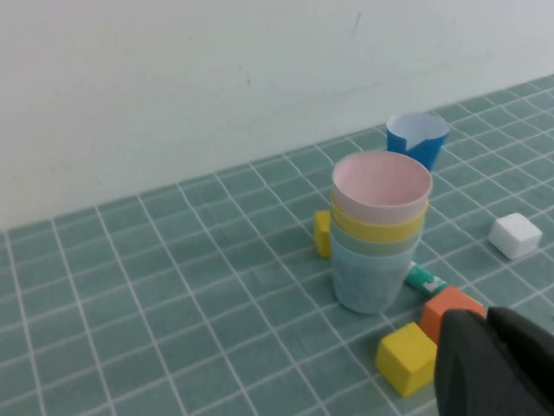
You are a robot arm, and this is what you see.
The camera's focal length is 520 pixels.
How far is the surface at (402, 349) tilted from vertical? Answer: around 88°
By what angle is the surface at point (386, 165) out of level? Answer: around 68°
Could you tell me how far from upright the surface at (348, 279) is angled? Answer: around 9°
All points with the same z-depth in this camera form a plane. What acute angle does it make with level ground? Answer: around 53°
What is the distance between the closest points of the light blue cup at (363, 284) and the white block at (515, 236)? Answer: around 5.4 inches
